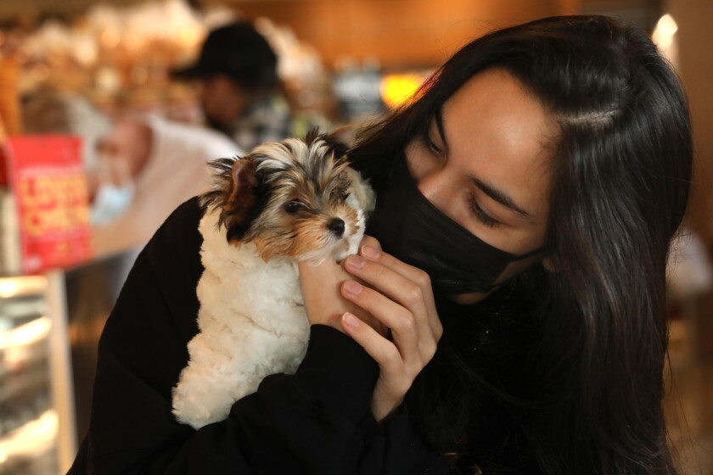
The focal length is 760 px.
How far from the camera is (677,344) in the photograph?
6191 millimetres

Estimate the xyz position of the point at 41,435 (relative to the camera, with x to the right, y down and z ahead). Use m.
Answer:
(-0.91, 0.57, 2.18)

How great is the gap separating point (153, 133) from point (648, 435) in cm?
277

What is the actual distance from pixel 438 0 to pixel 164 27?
233 inches

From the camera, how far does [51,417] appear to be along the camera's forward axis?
2.16 metres

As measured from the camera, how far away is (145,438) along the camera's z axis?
1.17 m

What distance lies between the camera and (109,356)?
4.11ft

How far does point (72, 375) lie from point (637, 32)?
172 cm

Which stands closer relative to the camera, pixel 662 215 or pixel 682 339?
pixel 662 215

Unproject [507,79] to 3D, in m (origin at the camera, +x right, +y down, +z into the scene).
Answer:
(0.27, -0.28, 1.34)

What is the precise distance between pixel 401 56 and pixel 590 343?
9965 mm

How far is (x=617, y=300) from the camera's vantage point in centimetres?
135

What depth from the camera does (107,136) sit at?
347 centimetres

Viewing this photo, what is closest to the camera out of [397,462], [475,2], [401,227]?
[397,462]

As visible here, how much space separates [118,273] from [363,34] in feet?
29.1

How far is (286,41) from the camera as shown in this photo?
284 inches

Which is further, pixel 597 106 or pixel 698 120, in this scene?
pixel 698 120

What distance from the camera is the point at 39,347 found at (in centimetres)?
217

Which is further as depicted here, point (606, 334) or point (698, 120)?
point (698, 120)

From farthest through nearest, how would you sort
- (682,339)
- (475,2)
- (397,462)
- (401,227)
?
(475,2)
(682,339)
(401,227)
(397,462)

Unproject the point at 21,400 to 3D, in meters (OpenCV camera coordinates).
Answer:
(-0.97, 0.47, 2.19)

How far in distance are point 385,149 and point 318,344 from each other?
47cm

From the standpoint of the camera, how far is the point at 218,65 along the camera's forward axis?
405 centimetres
